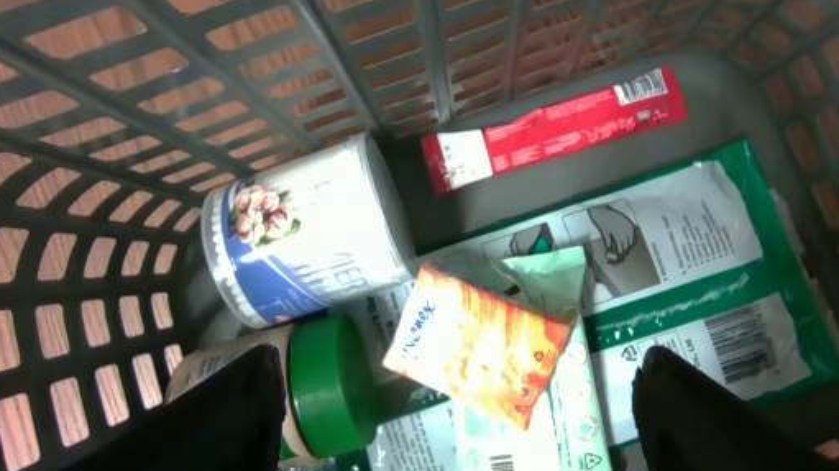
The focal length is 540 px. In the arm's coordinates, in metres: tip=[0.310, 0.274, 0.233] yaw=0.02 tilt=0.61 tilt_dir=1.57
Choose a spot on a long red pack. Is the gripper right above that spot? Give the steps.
Long red pack: pixel (639, 104)
Spot straight below the gripper: (448, 310)
Error right in the picture: about 0.111 m
Error up in the picture: about 0.115 m
Picture right, in the arm's axes = (cos(yaw), sin(yaw)) = (cos(0.02), sin(0.02)) = (1.000, 0.020)
Picture up, in the arm's axes = (-sin(yaw), cos(yaw)) = (-0.020, 1.000)
Move = error right * picture right + error up * picture up = 0.111 * (1.000, 0.020) + 0.115 * (-0.020, 1.000) = (0.109, 0.117) m
Target = tip + move = (0.310, 0.274) + (0.109, 0.117) = (0.419, 0.391) m
Length of the move = sqrt(0.109^2 + 0.117^2) = 0.160 m
Lined up (within 0.02 m)? 0.160 >= 0.02, so no
